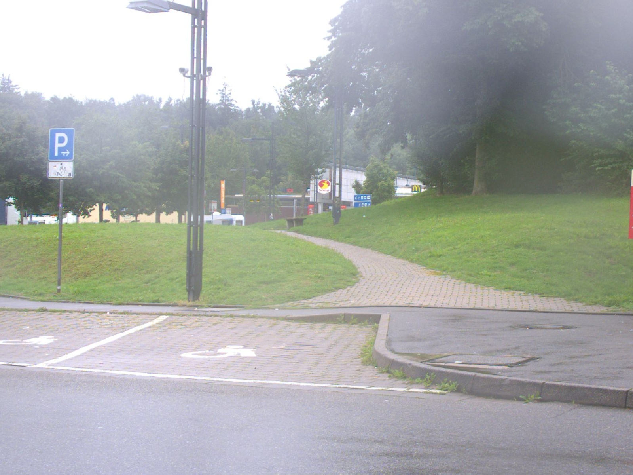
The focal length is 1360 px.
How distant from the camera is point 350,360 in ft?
48.7

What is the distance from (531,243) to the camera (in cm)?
2943

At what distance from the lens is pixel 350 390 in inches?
490

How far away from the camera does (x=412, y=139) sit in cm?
4919

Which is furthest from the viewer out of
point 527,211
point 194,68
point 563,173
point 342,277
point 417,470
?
point 563,173

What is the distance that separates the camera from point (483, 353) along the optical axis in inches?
556

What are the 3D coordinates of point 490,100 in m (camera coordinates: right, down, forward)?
(5.97, -4.66, 46.47)

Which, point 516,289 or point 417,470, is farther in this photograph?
point 516,289

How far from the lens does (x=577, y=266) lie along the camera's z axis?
27.3m

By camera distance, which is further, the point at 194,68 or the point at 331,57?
the point at 331,57

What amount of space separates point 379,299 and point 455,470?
14234 millimetres

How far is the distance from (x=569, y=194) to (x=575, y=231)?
12.8 meters

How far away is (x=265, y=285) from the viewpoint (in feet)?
80.4

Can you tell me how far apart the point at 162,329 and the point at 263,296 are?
466 centimetres

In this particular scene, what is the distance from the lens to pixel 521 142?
50.4 metres

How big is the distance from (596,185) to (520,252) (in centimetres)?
1573

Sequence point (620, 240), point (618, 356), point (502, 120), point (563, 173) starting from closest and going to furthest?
point (618, 356) < point (620, 240) < point (502, 120) < point (563, 173)

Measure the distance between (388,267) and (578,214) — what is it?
30.4 feet

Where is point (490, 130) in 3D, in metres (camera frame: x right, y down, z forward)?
(5.88, -3.61, 45.88)

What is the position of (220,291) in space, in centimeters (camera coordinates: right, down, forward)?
(-172, 97, 2439)

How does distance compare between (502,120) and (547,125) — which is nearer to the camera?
(502,120)

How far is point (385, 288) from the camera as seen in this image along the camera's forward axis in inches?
946

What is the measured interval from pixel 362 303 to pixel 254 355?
20.4 feet
